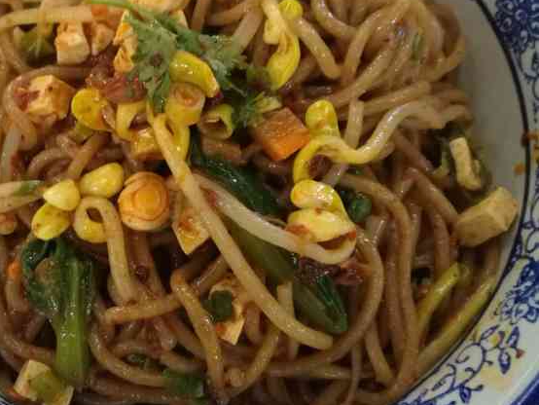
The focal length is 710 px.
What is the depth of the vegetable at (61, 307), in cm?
18.8
